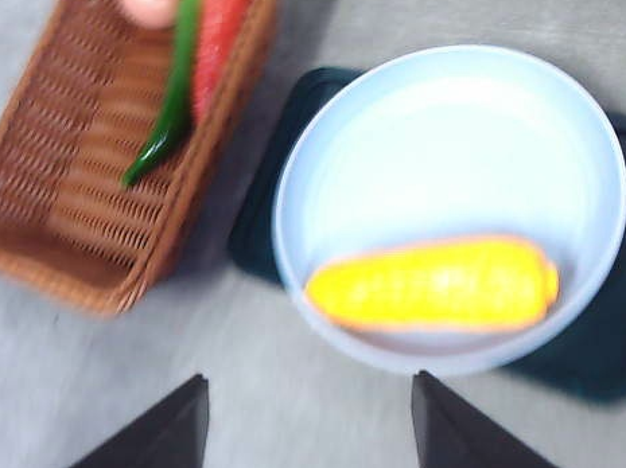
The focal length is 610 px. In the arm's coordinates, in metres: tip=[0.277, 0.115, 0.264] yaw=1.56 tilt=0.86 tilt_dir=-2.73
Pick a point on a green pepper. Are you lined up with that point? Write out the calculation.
Green pepper: pixel (170, 108)
Where the gripper would land, going straight down: (499, 461)
Error right in the image ≈ -0.198 m
Error up in the image ≈ 0.243 m
Image right, in the arm's axes = (cos(yaw), sin(yaw)) = (cos(1.56), sin(1.56)) = (0.011, 1.000)
Image up, in the arm's axes = (-sin(yaw), cos(yaw)) = (-1.000, 0.011)
Move = error right × image right + error up × image up = -0.198 × (0.011, 1.000) + 0.243 × (-1.000, 0.011) = (-0.245, -0.195) m
New position = tip + move = (0.277, 0.115) + (-0.245, -0.195) = (0.032, -0.080) m
Distance to move = √((-0.245)² + (-0.195)²) = 0.313 m
Lined up (within 0.02 m)? 0.313 ≥ 0.02, so no
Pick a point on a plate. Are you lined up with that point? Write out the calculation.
Plate: pixel (459, 143)
Where the gripper would land, going straight down: (499, 461)
Error right in the image ≈ 0.000 m
Error up in the image ≈ 0.186 m
Image right, in the arm's axes = (cos(yaw), sin(yaw)) = (cos(1.56), sin(1.56)) = (0.011, 1.000)
Image up, in the arm's axes = (-sin(yaw), cos(yaw)) = (-1.000, 0.011)
Move = error right × image right + error up × image up = 0.000 × (0.011, 1.000) + 0.186 × (-1.000, 0.011) = (-0.186, 0.002) m
New position = tip + move = (0.277, 0.115) + (-0.186, 0.002) = (0.091, 0.117) m
Distance to move = √((-0.186)² + 0.002²) = 0.186 m
Lined up (within 0.02 m)? 0.186 ≥ 0.02, so no
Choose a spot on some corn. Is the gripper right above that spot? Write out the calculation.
Corn: pixel (432, 284)
Where the gripper would land, going straight down: (499, 461)
Error right in the image ≈ -0.016 m
Error up in the image ≈ 0.084 m
Image right, in the arm's axes = (cos(yaw), sin(yaw)) = (cos(1.56), sin(1.56)) = (0.011, 1.000)
Image up, in the arm's axes = (-sin(yaw), cos(yaw)) = (-1.000, 0.011)
Move = error right × image right + error up × image up = -0.016 × (0.011, 1.000) + 0.084 × (-1.000, 0.011) = (-0.084, -0.015) m
New position = tip + move = (0.277, 0.115) + (-0.084, -0.015) = (0.193, 0.100) m
Distance to move = √((-0.084)² + (-0.015)²) = 0.085 m
Lined up (within 0.02 m)? 0.085 ≥ 0.02, so no
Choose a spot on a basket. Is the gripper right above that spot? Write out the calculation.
Basket: pixel (70, 143)
Where the gripper would land, going straight down: (499, 461)
Error right in the image ≈ -0.311 m
Error up in the image ≈ 0.251 m
Image right, in the arm's axes = (cos(yaw), sin(yaw)) = (cos(1.56), sin(1.56)) = (0.011, 1.000)
Image up, in the arm's axes = (-sin(yaw), cos(yaw)) = (-1.000, 0.011)
Move = error right × image right + error up × image up = -0.311 × (0.011, 1.000) + 0.251 × (-1.000, 0.011) = (-0.254, -0.308) m
New position = tip + move = (0.277, 0.115) + (-0.254, -0.308) = (0.023, -0.193) m
Distance to move = √((-0.254)² + (-0.308)²) = 0.399 m
Lined up (within 0.02 m)? 0.399 ≥ 0.02, so no
